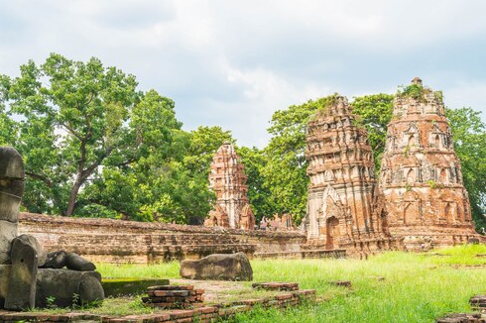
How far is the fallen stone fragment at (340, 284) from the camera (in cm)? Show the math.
Opposite edges: (331, 284), (351, 284)
Real size ~ 37.4 cm
Apparent size = 351 - 331 = 20 px
Focal length ~ 600 px
Distance from the camera = focal length * real size / apparent size = 600 * 37.4 / 20 = 1122.0 cm
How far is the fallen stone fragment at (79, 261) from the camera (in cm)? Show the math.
Opposite edges: (65, 259), (96, 268)
Real size ~ 39.9 cm
Apparent size = sqrt((96 - 65)**2 + (268 - 259)**2) = 32 px
Distance from the camera = focal length * real size / apparent size = 600 * 39.9 / 32 = 748.1 cm
